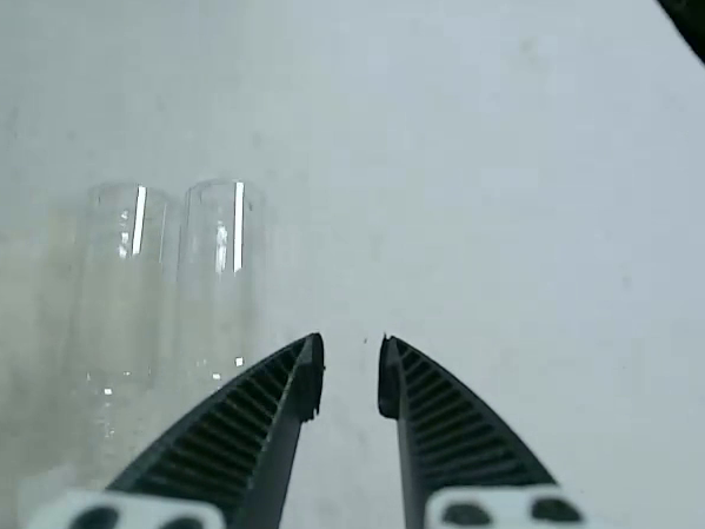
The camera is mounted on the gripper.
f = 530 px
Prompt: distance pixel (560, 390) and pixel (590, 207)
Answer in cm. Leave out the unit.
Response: 12.7

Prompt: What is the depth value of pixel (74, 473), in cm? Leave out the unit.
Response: 21.4

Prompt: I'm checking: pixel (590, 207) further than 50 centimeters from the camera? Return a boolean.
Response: False

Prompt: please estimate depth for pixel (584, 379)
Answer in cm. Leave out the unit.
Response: 29.5

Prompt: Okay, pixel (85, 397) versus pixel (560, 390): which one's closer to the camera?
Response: pixel (85, 397)

